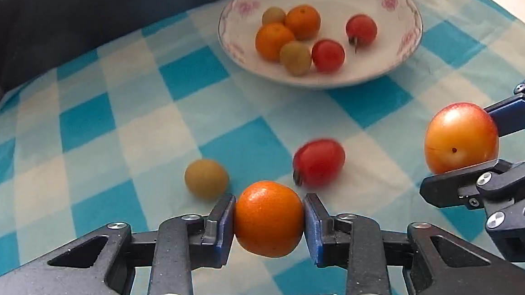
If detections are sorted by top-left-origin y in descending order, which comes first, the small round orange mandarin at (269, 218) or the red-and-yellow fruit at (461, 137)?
The small round orange mandarin.
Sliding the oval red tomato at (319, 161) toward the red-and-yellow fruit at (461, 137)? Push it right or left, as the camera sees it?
Right.
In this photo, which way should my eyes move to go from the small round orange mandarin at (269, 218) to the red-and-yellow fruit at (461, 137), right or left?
Right.
